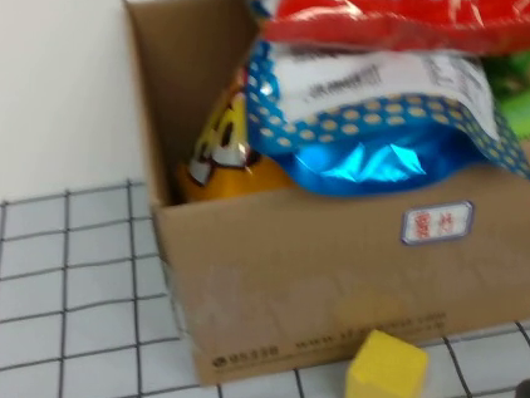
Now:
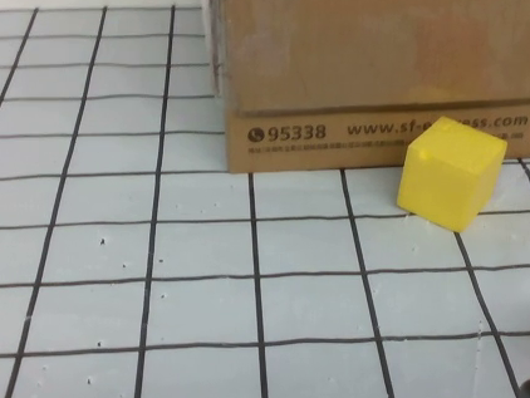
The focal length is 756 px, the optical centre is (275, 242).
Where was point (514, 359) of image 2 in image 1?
out of view
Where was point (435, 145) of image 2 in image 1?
[369, 369]
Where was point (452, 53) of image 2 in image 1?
[374, 289]
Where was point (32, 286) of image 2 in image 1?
out of view
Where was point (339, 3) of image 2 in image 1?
[274, 278]
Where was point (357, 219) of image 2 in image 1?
out of view
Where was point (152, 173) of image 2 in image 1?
[135, 397]
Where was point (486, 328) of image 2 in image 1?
out of view
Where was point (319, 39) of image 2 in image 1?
[262, 301]
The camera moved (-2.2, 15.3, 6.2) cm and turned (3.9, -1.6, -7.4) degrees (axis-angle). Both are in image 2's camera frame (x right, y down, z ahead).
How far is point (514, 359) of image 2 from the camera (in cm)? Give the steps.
Match in image 1: out of view, so can't triangulate
Estimated depth ≈ 30.9 cm
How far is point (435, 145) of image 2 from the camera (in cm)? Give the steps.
Match in image 1: (369, 369)
Lens distortion: small
Corrected for the turn = (369, 369) rotated by (-3.9, 1.6, 7.4) degrees = (371, 436)
Parallax in y = 436 - 145 = 291 px
Pixels from centre = 436 - 242 = 194 px
Depth = (focal length * move down - pixels from centre * move ahead) / parallax = (756 * 15.3 - 194 * 6.2) / 291 = (11566.8 - 1202.8) / 291 = 10364 / 291 = 35.6 cm
